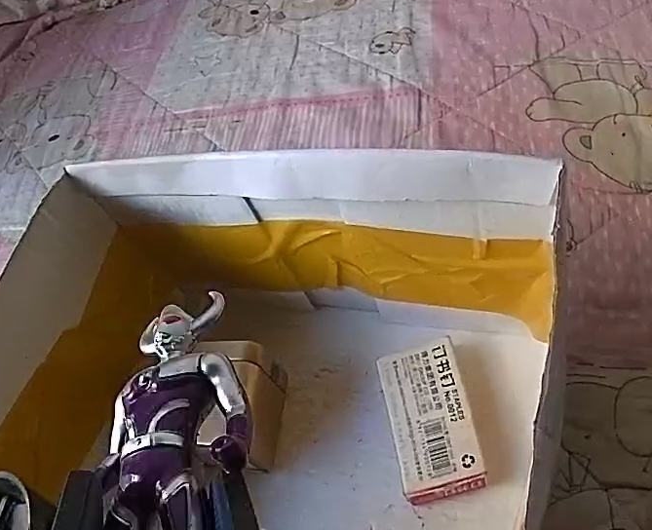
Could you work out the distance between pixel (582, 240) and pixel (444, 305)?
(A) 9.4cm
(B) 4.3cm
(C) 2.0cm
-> A
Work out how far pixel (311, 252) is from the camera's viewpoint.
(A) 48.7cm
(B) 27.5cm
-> B
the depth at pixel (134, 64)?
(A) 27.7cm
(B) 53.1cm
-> B
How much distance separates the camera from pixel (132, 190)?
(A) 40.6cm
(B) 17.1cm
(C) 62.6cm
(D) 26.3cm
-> D
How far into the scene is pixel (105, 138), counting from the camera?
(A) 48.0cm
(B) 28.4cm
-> A
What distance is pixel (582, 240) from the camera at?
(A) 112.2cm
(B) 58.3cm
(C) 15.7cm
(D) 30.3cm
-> D
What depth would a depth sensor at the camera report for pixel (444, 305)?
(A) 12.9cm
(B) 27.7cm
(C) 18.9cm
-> B
